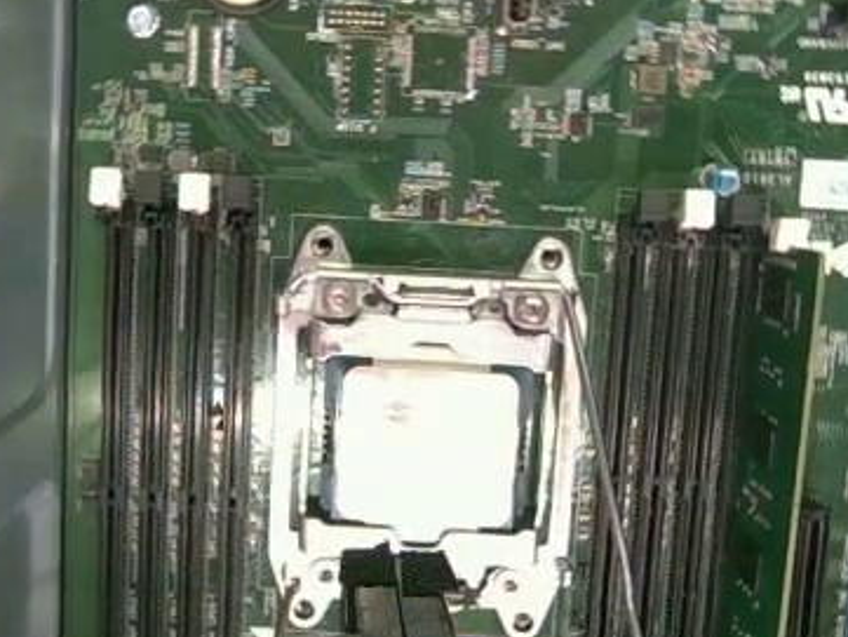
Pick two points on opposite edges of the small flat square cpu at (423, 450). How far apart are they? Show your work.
Physical size ≈ 4.6 cm
Edges: (331, 445), (519, 457)
Apparent size = √((519 - 331)² + (457 - 445)²) = 188 px
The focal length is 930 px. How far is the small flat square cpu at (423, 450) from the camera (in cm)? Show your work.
Distance = focal length · physical size / apparent size = 930 · 4.6 / 188 = 22.8 cm
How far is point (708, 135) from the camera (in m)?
0.226
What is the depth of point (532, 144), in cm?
22.8
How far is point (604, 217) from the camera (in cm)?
22.9
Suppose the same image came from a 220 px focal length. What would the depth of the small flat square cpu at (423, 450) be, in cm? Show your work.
Distance = focal length · physical size / apparent size = 220 · 4.6 / 188 = 5.4 cm
